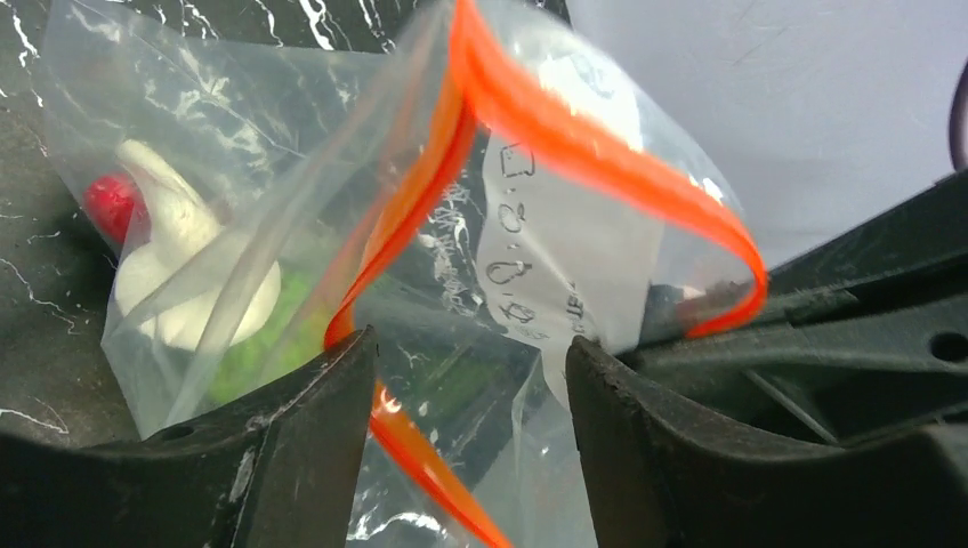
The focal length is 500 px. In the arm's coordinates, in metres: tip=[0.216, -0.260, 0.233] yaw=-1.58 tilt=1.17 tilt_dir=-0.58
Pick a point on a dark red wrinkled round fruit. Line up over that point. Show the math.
Dark red wrinkled round fruit: at (112, 196)
Spot straight below the gripper: (178, 313)
Gap right in the picture ≈ -0.037 m
Gap up in the picture ≈ 0.062 m
Picture right, in the arm's axes = (cos(yaw), sin(yaw)) = (cos(-1.58), sin(-1.58)) = (-0.009, -1.000)
Picture up, in the arm's axes = (-sin(yaw), cos(yaw)) = (1.000, -0.009)
Move = gap right * picture right + gap up * picture up = -0.037 * (-0.009, -1.000) + 0.062 * (1.000, -0.009) = (0.062, 0.036) m
New position = tip + move = (0.216, -0.260) + (0.062, 0.036) = (0.278, -0.224) m
Length of the move = sqrt(0.062^2 + 0.036^2) = 0.072 m
Lined up before moving (within 0.02 m)? 0.072 >= 0.02, so no
